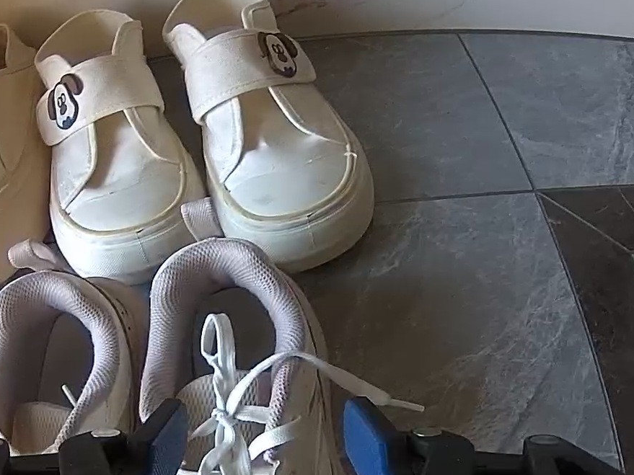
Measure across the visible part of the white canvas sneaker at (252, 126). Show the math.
True size ≈ 8.7 cm
Endpoints: (203, 141), (330, 105)
Size in the image = sqrt((330 - 203)^2 + (141 - 105)^2) = 132 px
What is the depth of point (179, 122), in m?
0.405
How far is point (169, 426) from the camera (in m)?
0.121
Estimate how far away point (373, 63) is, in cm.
42.9
